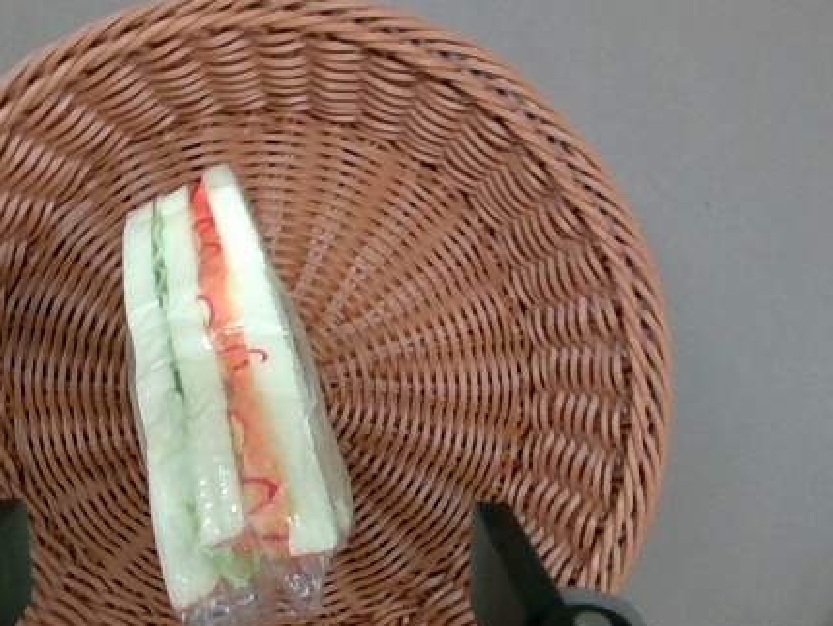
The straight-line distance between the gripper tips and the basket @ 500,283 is 7.0 inches.
